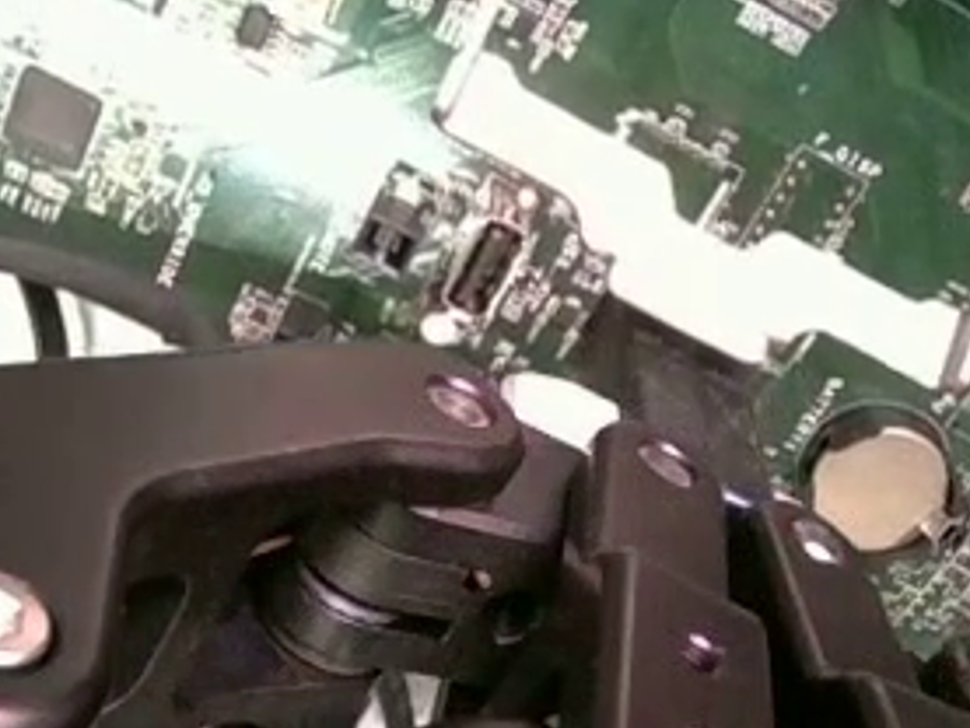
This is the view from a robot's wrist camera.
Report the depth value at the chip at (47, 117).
181 millimetres
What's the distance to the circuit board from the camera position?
175 millimetres
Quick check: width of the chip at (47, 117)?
11 millimetres
